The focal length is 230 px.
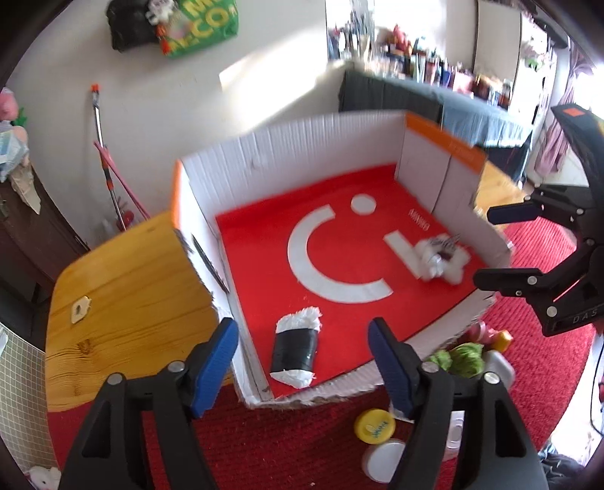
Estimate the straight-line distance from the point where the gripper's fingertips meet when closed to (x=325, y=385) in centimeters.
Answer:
7.0

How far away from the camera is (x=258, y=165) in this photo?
23.3 cm

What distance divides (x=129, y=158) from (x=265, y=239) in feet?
3.860

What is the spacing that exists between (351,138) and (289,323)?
212 mm

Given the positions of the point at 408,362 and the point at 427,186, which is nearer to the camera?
the point at 408,362

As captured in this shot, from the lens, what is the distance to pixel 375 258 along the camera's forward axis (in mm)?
239

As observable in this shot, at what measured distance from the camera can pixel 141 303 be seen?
0.246 m

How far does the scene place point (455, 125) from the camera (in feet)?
1.866

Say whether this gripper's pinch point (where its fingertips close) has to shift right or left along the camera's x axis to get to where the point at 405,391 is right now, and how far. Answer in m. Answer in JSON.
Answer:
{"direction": "right", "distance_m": 0.036}

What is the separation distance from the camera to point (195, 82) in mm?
746

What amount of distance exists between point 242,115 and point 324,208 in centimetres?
100.8

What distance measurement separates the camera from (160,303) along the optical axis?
0.241 metres

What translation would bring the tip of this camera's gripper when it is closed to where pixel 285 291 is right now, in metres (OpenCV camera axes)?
(-0.013, -0.011, 0.097)

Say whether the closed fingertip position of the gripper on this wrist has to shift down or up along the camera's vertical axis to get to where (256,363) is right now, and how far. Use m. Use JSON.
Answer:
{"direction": "down", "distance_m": 0.047}

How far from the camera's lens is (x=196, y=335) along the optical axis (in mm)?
216

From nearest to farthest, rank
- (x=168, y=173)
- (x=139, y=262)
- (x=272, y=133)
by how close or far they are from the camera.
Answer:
(x=272, y=133)
(x=139, y=262)
(x=168, y=173)

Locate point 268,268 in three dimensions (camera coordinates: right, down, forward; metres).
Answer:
(-0.033, 0.002, 0.244)

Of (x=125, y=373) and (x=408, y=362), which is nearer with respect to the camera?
(x=408, y=362)

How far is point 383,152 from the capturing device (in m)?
0.263

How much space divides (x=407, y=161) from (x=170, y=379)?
1.102ft

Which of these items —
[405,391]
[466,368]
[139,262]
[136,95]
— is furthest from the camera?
[136,95]

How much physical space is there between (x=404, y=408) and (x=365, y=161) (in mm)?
275

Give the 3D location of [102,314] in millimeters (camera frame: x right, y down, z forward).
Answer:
(-267, 65, 233)

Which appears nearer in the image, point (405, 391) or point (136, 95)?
point (405, 391)

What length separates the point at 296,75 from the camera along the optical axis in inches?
34.11

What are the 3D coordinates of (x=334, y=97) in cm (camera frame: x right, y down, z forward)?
(18.1, -89.4, 100.3)

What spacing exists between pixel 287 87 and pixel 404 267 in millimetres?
1124
